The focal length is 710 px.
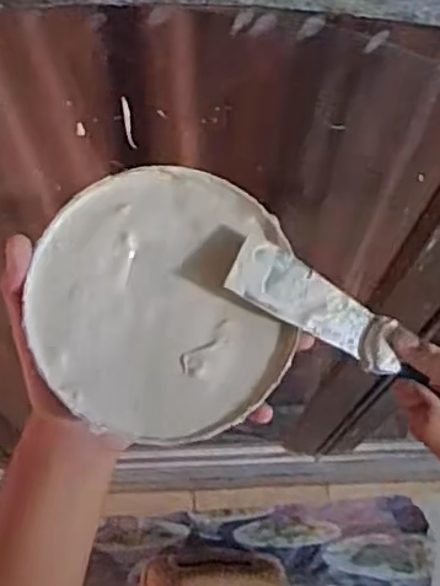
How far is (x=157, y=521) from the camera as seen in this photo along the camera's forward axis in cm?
203.2

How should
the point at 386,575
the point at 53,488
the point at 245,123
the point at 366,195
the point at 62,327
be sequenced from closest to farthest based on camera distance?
the point at 62,327 < the point at 53,488 < the point at 245,123 < the point at 366,195 < the point at 386,575

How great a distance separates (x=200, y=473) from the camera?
2.025 metres

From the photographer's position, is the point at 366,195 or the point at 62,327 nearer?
the point at 62,327

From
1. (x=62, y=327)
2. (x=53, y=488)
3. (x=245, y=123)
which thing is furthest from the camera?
(x=245, y=123)

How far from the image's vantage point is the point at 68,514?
0.436 m

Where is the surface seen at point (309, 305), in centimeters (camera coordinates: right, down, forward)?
(4.9, 0.7, 40.0)

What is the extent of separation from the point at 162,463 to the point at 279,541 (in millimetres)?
394

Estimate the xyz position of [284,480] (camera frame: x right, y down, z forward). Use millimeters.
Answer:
(179, 527, 2044)

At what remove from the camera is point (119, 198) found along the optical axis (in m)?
0.398

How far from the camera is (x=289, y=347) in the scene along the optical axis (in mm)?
398

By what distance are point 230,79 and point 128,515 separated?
1492mm

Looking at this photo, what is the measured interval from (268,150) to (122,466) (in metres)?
1.318

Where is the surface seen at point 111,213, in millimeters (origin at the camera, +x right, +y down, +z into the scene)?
(-61, -45, 396)

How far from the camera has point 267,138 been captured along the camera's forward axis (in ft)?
2.871

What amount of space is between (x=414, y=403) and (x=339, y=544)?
5.743 ft

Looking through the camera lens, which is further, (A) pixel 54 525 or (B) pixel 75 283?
(A) pixel 54 525

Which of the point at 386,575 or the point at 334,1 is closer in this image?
the point at 334,1

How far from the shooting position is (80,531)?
442mm

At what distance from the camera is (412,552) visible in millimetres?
2002

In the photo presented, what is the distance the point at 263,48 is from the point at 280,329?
0.514m

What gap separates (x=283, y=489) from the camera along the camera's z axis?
80.48 inches

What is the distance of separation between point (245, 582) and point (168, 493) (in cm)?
55.4
